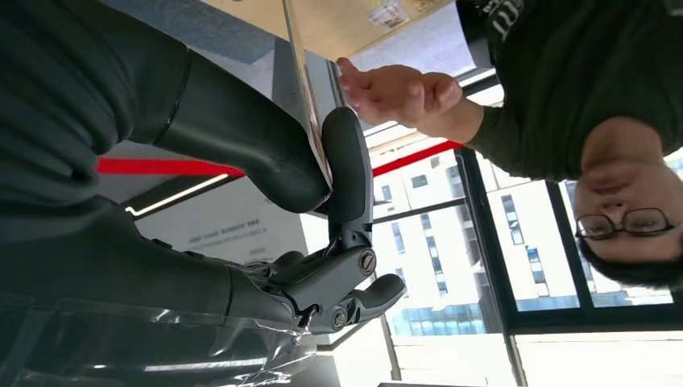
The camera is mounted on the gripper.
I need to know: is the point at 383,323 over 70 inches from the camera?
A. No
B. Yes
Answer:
B. Yes
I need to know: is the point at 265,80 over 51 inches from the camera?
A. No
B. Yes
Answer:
B. Yes
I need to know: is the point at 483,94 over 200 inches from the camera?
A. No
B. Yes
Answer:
A. No
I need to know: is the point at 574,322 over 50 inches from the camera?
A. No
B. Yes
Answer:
B. Yes
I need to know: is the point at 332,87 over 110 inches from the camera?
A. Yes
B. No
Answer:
B. No
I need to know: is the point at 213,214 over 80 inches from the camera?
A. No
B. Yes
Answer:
B. Yes
